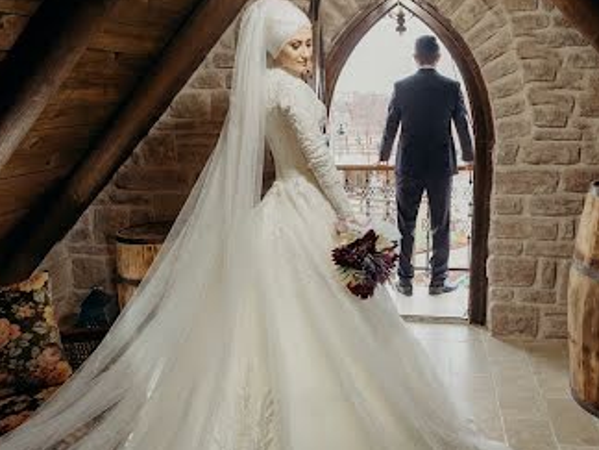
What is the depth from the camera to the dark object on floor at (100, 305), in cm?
385.4
